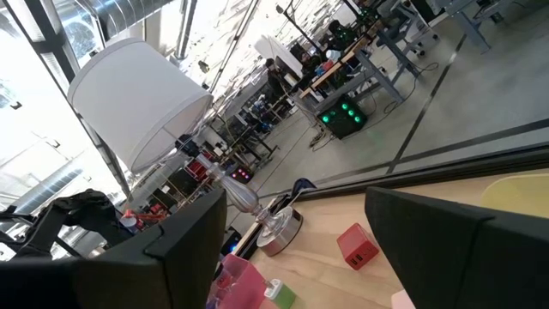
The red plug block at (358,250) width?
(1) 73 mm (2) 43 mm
2
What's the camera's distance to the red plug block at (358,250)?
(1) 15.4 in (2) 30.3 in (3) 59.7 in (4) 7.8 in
1
